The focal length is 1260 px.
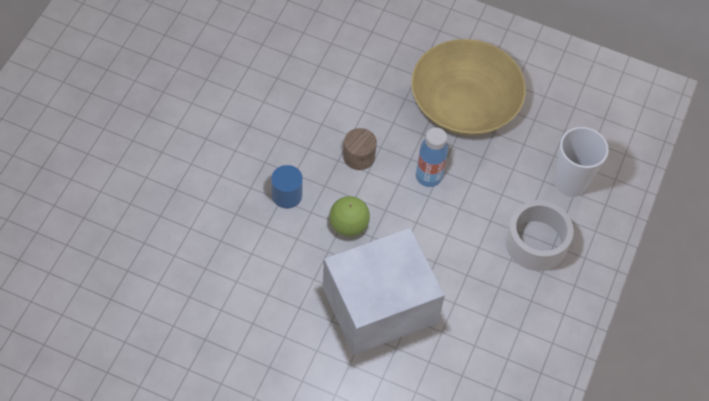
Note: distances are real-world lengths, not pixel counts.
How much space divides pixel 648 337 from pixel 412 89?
1152mm

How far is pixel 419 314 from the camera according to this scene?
176.0 cm

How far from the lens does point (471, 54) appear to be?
2025mm

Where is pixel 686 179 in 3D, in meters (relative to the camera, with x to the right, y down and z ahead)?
(0.805, -0.052, 3.052)

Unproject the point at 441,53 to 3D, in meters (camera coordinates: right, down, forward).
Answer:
(0.138, -0.236, 2.014)

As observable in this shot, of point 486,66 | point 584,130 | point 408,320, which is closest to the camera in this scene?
point 408,320

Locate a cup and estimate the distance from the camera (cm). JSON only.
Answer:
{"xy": [581, 153], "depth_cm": 192.1}

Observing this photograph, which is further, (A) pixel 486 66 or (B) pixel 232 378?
(A) pixel 486 66

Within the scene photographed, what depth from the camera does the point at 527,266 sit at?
1865mm

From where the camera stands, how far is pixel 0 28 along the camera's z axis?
125.25 inches

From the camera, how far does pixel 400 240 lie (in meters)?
1.779

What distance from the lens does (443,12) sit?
6.903 ft

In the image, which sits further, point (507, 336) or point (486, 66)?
point (486, 66)

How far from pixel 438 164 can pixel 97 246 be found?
51.9 cm

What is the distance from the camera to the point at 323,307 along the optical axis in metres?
1.824

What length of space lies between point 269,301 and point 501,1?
1698 millimetres

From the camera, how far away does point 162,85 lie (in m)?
2.004

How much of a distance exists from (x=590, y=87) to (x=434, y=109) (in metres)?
0.263
